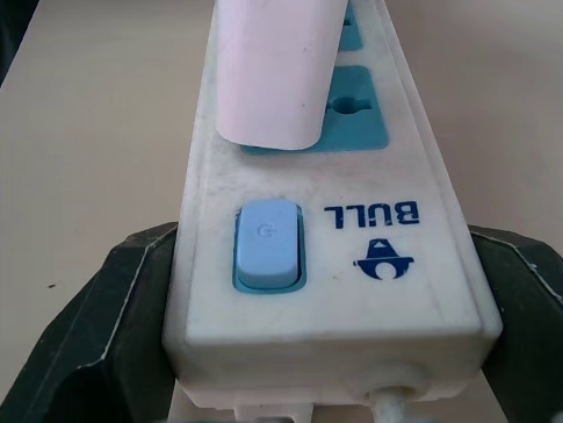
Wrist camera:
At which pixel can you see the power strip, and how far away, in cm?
(323, 266), 7.9 cm

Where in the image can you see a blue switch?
(266, 244)

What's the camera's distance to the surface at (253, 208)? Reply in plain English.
Roughly 8.5 cm from the viewpoint.

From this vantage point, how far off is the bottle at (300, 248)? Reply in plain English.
No bottle in view, so I can't say.

